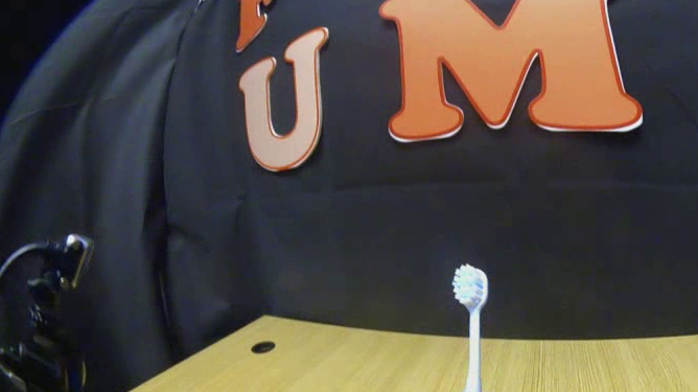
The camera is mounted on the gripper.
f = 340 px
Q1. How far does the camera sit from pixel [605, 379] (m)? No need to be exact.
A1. Estimated at 0.28 m.

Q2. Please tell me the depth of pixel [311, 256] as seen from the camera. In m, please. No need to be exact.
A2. 0.69 m, roughly.

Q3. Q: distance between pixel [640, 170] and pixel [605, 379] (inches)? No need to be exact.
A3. I'd say 13 in.

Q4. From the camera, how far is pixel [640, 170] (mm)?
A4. The depth is 318 mm.

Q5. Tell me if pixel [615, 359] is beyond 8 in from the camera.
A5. yes

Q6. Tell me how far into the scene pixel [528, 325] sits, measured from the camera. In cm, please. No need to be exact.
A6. About 45 cm from the camera.

